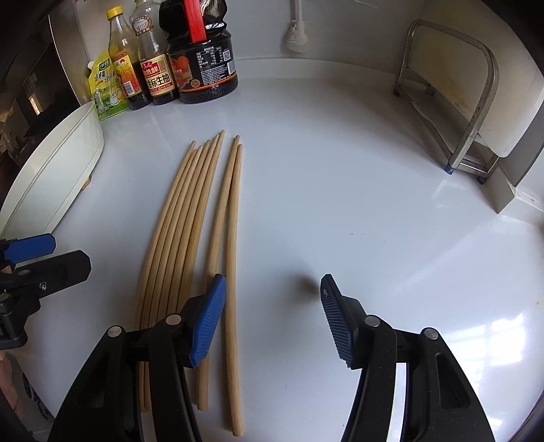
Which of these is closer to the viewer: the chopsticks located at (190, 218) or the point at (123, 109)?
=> The chopsticks located at (190, 218).
